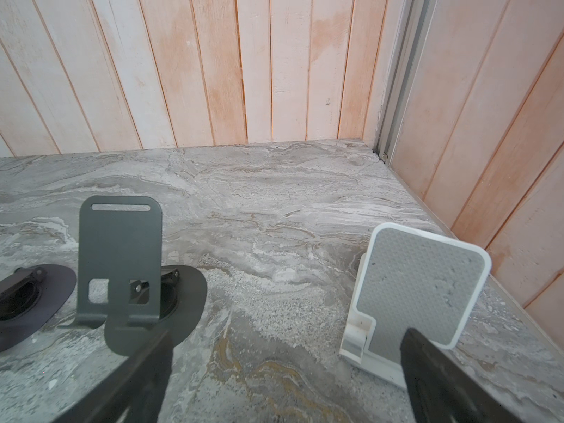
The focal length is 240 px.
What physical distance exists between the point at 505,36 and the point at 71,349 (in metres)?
0.517

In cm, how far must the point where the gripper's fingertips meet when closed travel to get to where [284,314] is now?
12.3

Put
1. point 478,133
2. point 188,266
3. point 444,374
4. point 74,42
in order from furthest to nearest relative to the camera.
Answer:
point 74,42 > point 478,133 > point 188,266 > point 444,374

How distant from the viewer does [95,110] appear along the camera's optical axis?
41.5cm

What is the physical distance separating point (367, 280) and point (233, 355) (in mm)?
117

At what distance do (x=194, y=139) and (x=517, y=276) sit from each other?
526mm

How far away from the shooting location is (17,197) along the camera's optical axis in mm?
347

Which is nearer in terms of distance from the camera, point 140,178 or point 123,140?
point 140,178

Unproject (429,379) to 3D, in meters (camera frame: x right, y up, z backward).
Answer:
(0.049, -0.052, -0.078)

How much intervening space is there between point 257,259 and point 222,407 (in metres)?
0.122

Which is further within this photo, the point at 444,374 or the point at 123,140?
the point at 123,140

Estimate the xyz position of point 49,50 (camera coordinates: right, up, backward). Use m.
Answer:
(-0.357, 0.232, -0.363)

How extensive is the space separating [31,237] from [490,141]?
0.572 metres

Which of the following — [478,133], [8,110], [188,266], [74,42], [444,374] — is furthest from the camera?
[8,110]

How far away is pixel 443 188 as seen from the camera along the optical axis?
370 millimetres

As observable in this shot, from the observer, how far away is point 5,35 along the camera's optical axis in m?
0.348

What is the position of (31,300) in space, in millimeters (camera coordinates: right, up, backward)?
(-228, -76, -219)

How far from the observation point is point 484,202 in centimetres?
30.6

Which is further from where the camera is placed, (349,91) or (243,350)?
(349,91)

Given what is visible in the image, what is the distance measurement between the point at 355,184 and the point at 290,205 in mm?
113

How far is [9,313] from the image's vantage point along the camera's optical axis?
209 millimetres

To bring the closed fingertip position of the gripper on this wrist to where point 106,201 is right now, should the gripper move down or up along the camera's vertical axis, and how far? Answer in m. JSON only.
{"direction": "up", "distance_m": 0.055}

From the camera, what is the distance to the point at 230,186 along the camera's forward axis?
1.193ft

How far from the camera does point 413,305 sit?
0.154m

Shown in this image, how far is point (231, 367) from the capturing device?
0.182 meters

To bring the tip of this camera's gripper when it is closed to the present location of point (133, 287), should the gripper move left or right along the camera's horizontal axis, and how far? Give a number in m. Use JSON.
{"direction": "left", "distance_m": 0.105}

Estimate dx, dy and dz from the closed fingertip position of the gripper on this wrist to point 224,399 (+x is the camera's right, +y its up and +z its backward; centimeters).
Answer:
(-4.0, -7.4, -7.2)
